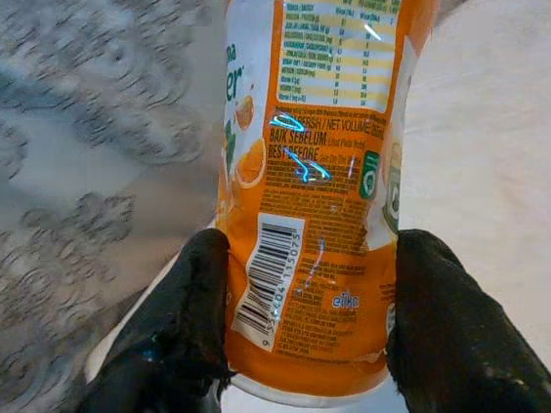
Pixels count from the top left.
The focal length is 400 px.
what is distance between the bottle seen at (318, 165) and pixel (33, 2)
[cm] Approximately 42 cm
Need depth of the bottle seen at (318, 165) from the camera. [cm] Approximately 8 cm
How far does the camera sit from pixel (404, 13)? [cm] Approximately 9 cm
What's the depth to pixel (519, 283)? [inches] Approximately 11 in
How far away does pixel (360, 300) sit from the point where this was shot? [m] Approximately 0.08 m
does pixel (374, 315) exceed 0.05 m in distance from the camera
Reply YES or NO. YES
